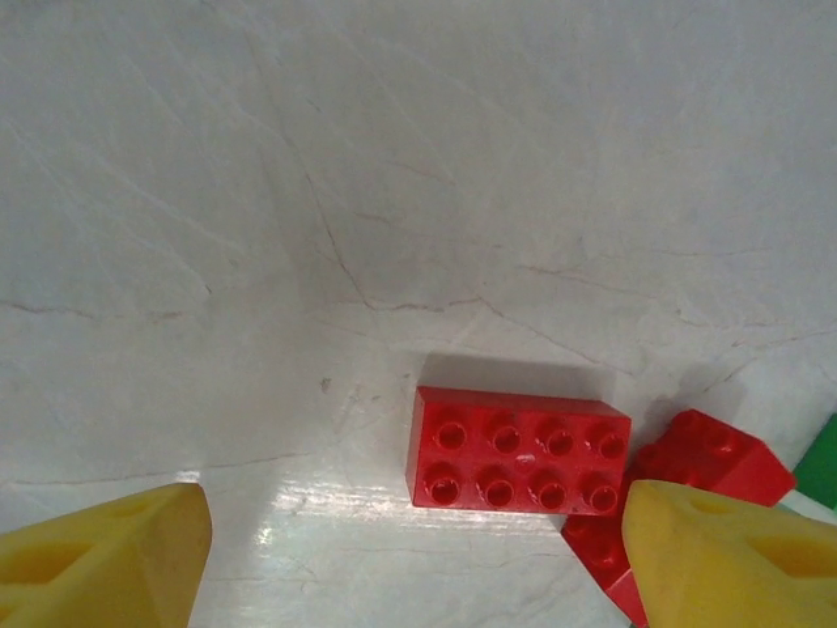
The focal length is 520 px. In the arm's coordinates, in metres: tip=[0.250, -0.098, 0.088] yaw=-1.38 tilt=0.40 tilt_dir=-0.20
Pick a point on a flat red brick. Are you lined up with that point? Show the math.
Flat red brick: pixel (519, 449)
Spot straight below the gripper: (378, 408)
Error right in the picture ~ 0.038 m
Error up in the picture ~ -0.008 m
Picture right, in the arm's axes = (cos(yaw), sin(yaw)) = (cos(-1.38), sin(-1.38)) = (0.190, -0.982)
Picture up, in the arm's axes = (-sin(yaw), cos(yaw)) = (0.982, 0.190)
Move = error right * picture right + error up * picture up = 0.038 * (0.190, -0.982) + (-0.008) * (0.982, 0.190) = (-0.001, -0.039) m
New position = tip + move = (0.250, -0.098) + (-0.001, -0.039) = (0.249, -0.137) m
Distance to move = sqrt((-0.001)**2 + (-0.039)**2) = 0.039 m
Lined up (within 0.02 m)? 0.039 >= 0.02, so no
